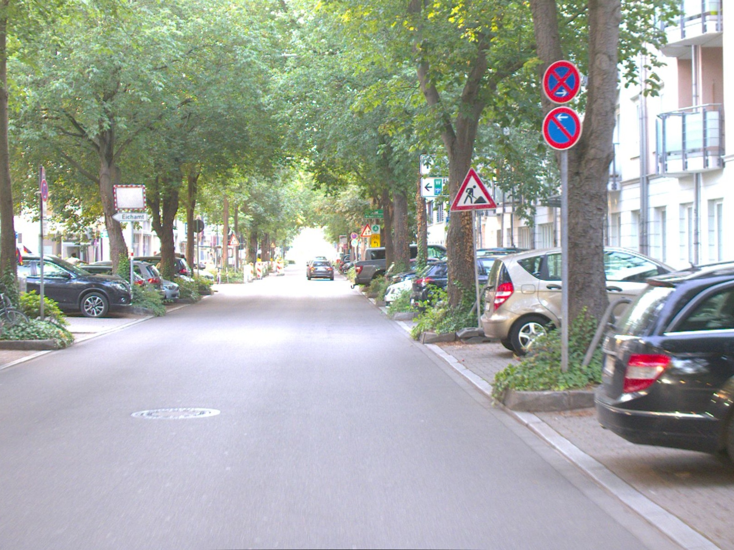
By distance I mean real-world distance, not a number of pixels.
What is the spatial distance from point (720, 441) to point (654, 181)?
32465 mm

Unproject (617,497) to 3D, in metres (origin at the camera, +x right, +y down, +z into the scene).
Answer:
(1.55, 1.37, 9.76)

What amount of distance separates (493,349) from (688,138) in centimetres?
1295

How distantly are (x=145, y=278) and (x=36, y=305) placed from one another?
16199mm

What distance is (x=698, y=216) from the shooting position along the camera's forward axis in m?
37.5

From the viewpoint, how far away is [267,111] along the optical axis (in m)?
50.8

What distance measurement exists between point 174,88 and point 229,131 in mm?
11466

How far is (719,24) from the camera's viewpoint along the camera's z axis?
3335cm

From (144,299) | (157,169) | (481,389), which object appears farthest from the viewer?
(157,169)

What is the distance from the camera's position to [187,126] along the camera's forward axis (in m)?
53.7

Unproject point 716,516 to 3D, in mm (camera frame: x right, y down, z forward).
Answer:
(1970, 1355, 8903)

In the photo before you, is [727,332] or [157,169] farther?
[157,169]

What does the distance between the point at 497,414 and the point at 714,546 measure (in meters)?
6.60

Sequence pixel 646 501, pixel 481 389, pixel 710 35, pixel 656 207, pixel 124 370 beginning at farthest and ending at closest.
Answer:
pixel 656 207 > pixel 710 35 > pixel 124 370 > pixel 481 389 > pixel 646 501

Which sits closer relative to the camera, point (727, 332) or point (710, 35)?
point (727, 332)

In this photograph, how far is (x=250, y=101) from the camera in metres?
53.8

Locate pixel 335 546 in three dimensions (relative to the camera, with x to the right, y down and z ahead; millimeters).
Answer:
(-160, 1358, 7916)

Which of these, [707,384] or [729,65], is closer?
[707,384]

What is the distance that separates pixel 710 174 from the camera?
35396mm

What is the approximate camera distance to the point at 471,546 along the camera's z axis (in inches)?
313

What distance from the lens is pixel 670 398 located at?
33.5 feet

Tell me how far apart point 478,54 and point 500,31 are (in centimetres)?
175

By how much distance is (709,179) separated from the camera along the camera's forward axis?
35403 millimetres
